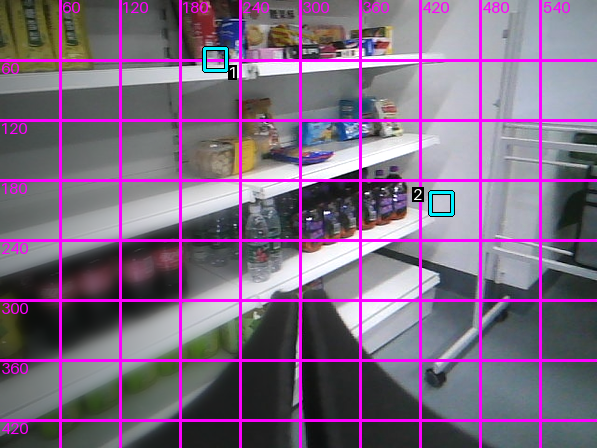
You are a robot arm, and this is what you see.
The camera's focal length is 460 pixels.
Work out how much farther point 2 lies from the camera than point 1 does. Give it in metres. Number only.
0.93
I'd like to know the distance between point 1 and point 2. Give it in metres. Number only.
1.27
